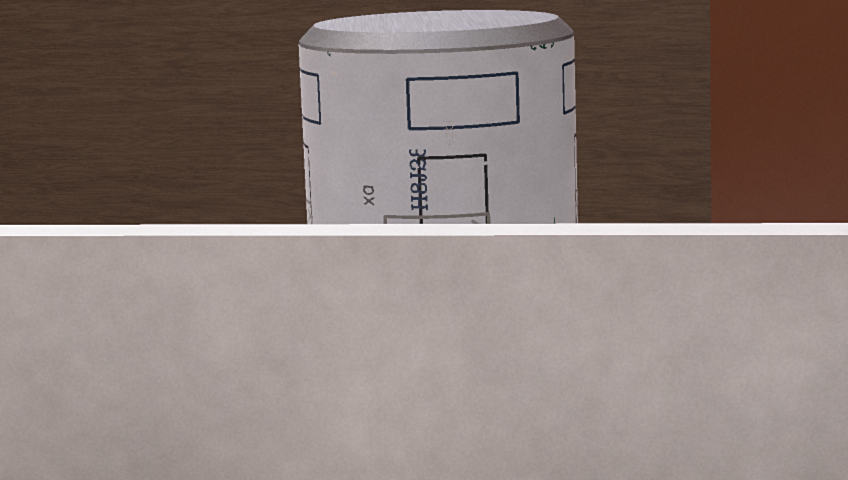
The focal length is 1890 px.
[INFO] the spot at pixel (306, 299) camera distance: 40.5 cm
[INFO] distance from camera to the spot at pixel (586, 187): 335.1 cm
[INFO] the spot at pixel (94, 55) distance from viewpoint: 354.4 cm
